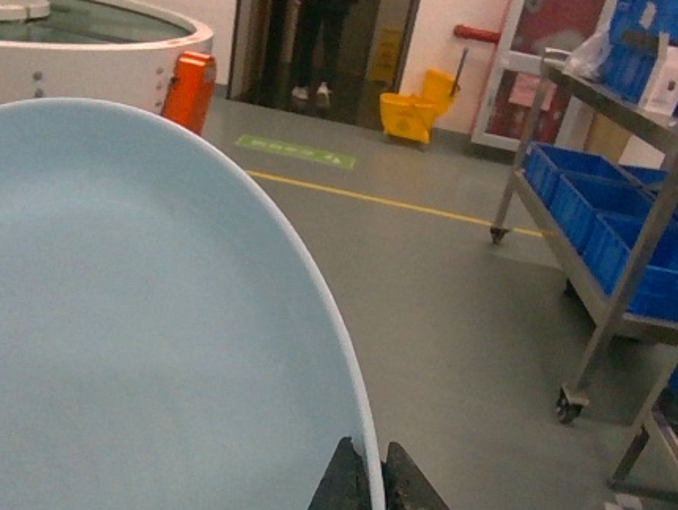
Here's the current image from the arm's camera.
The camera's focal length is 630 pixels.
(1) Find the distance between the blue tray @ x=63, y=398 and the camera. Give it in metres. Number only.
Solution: 0.130
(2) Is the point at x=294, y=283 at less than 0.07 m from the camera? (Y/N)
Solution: N
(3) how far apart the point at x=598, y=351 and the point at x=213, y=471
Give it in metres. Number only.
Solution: 1.950
